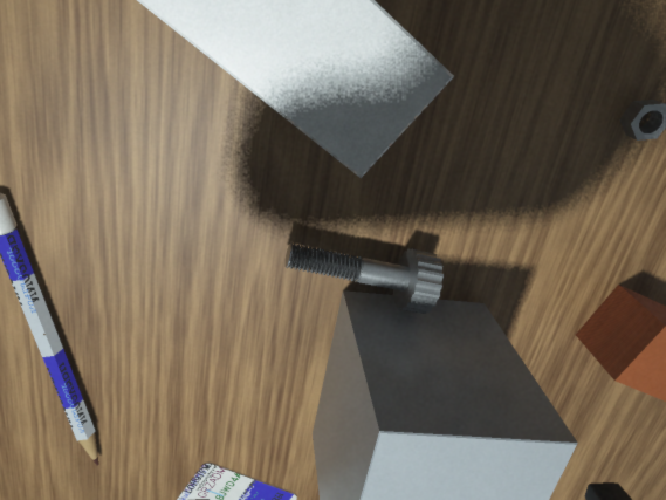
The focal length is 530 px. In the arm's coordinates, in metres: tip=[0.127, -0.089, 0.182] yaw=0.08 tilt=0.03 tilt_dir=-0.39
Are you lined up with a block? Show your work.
Block: pixel (432, 409)
Spot straight below the gripper: (337, 265)
Gap right in the picture ≈ 0.021 m
Gap up in the picture ≈ -0.015 m
Picture right, in the arm's axes = (cos(yaw), sin(yaw)) = (cos(0.08), sin(0.08)) = (0.997, 0.080)
Picture up, in the arm's axes = (-sin(yaw), cos(yaw)) = (-0.080, 0.997)
Move = gap right × picture right + gap up × picture up = 0.021 × (0.997, 0.080) + (-0.015) × (-0.080, 0.997) = (0.022, -0.013) m
Target = tip + move = (0.127, -0.089) + (0.022, -0.013) = (0.149, -0.102) m
Length of the move = √(0.022² + (-0.013)²) = 0.026 m
Lined up (within 0.02 m)? 0.026 ≥ 0.02, so no
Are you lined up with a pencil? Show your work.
Pencil: pixel (38, 315)
Spot straight below the gripper: (337, 265)
Gap right in the picture ≈ -0.119 m
Gap up in the picture ≈ -0.012 m
Picture right, in the arm's axes = (cos(yaw), sin(yaw)) = (cos(0.08), sin(0.08)) = (0.997, 0.080)
Picture up, in the arm's axes = (-sin(yaw), cos(yaw)) = (-0.080, 0.997)
Move = gap right × picture right + gap up × picture up = -0.119 × (0.997, 0.080) + (-0.012) × (-0.080, 0.997) = (-0.118, -0.021) m
Target = tip + move = (0.127, -0.089) + (-0.118, -0.021) = (0.009, -0.110) m
Length of the move = √((-0.118)² + (-0.021)²) = 0.120 m
Lined up (within 0.02 m)? 0.120 ≥ 0.02, so no
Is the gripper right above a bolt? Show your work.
Bolt: pixel (405, 278)
Spot straight below the gripper: (337, 265)
Gap right in the picture ≈ 0.023 m
Gap up in the picture ≈ 0.002 m
Picture right, in the arm's axes = (cos(yaw), sin(yaw)) = (cos(0.08), sin(0.08)) = (0.997, 0.080)
Picture up, in the arm's axes = (-sin(yaw), cos(yaw)) = (-0.080, 0.997)
Move = gap right × picture right + gap up × picture up = 0.023 × (0.997, 0.080) + 0.002 × (-0.080, 0.997) = (0.023, 0.004) m
Target = tip + move = (0.127, -0.089) + (0.023, 0.004) = (0.150, -0.085) m
Length of the move = √(0.023² + 0.004²) = 0.023 m
Lined up (within 0.02 m)? 0.023 ≥ 0.02, so no
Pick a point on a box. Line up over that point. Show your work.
Box: pixel (286, 33)
Spot straight below the gripper: (337, 265)
Gap right in the picture ≈ -0.021 m
Gap up in the picture ≈ 0.095 m
Picture right, in the arm's axes = (cos(yaw), sin(yaw)) = (cos(0.08), sin(0.08)) = (0.997, 0.080)
Picture up, in the arm's axes = (-sin(yaw), cos(yaw)) = (-0.080, 0.997)
Move = gap right × picture right + gap up × picture up = -0.021 × (0.997, 0.080) + 0.095 × (-0.080, 0.997) = (-0.029, 0.093) m
Target = tip + move = (0.127, -0.089) + (-0.029, 0.093) = (0.098, 0.004) m
Length of the move = √((-0.029)² + 0.093²) = 0.097 m
Lined up to begin with (within 0.02 m)? 0.097 ≥ 0.02, so no
